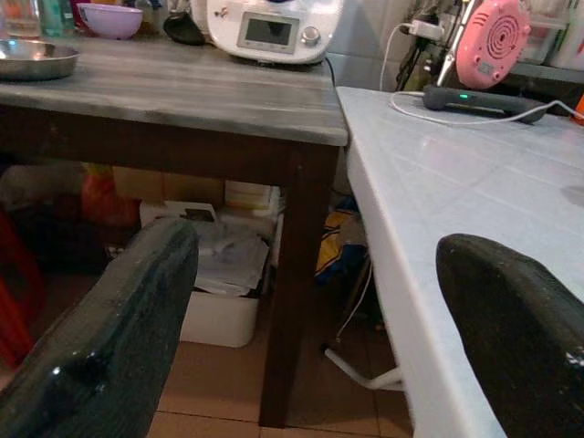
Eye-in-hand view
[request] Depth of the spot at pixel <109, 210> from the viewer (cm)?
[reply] 110.8cm.
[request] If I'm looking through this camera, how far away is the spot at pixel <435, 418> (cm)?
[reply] 15.4cm.
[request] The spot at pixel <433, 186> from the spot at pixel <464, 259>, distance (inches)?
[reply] 10.3in.
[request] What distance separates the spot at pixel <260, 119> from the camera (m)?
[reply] 0.451m.
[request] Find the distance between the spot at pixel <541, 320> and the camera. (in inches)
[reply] 2.5in.
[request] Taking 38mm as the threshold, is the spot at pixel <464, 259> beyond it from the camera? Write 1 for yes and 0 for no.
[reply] 1
